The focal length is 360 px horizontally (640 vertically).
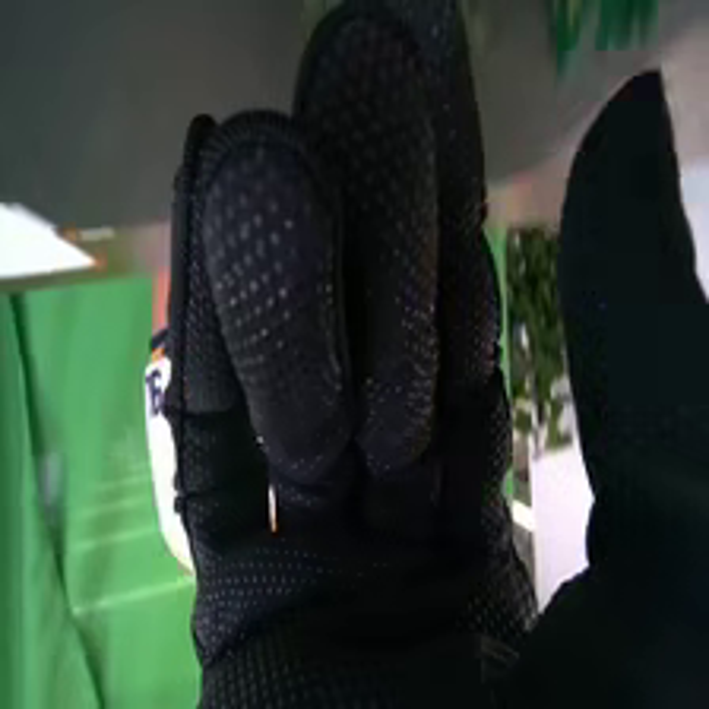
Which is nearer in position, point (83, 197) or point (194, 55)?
point (194, 55)

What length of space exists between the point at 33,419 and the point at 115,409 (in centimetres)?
21.4

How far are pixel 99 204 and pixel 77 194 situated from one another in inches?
0.59

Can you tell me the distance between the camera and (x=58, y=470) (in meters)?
1.040

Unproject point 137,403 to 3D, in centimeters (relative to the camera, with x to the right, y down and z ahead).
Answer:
(-68.0, 9.0, 109.6)

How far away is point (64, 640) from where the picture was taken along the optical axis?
40.59 inches

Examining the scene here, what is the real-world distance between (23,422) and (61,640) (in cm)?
37.2

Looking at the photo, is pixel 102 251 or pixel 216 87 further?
pixel 102 251

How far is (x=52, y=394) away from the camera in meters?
1.044

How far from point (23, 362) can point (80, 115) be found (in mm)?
1186

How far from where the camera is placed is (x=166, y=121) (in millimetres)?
193

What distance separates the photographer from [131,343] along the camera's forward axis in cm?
109.6

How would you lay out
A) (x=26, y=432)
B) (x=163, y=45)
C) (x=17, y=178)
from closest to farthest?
(x=163, y=45)
(x=17, y=178)
(x=26, y=432)

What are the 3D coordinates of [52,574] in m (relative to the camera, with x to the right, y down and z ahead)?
(-0.890, 0.365, 1.031)

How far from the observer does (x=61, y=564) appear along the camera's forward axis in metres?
1.033

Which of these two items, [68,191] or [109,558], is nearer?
[68,191]

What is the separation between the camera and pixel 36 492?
1.027 m

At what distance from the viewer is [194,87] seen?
175 mm

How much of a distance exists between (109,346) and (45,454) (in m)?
0.240

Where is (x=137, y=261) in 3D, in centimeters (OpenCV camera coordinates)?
(-22.2, -5.1, 35.8)

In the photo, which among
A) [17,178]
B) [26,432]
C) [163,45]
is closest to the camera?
[163,45]

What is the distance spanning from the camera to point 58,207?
24.6 centimetres

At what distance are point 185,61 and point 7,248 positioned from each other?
0.775 ft
